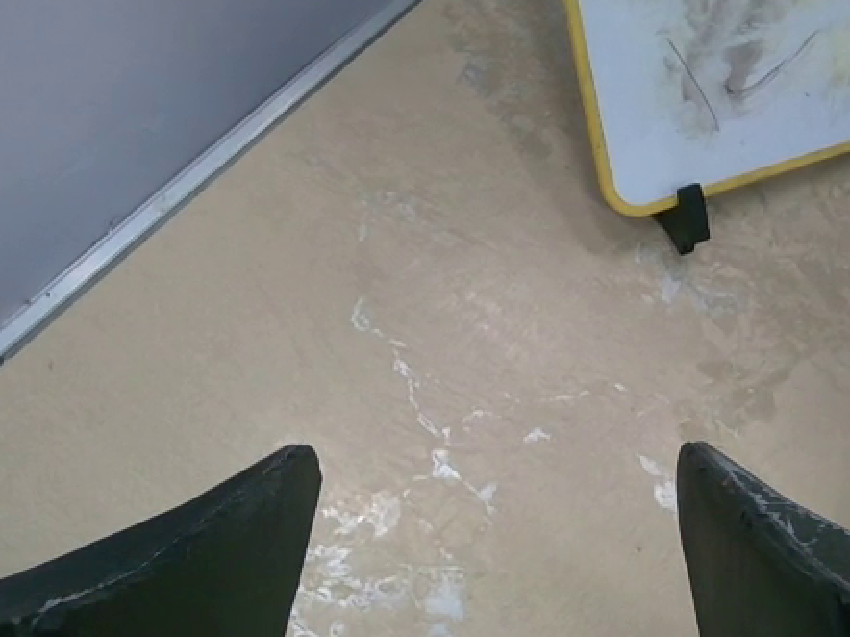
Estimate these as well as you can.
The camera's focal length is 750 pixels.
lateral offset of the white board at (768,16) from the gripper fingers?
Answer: Around 13.3 cm right.
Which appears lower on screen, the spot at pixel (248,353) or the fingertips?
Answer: In the photo, the fingertips appear lower than the spot at pixel (248,353).
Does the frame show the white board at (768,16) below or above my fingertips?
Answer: In the frame, the white board at (768,16) is above the fingertips.
